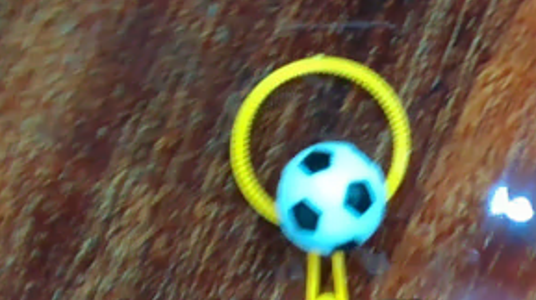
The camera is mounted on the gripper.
Q1. For my lab report, what is the width of the ball? Round it.
A1. 3 cm

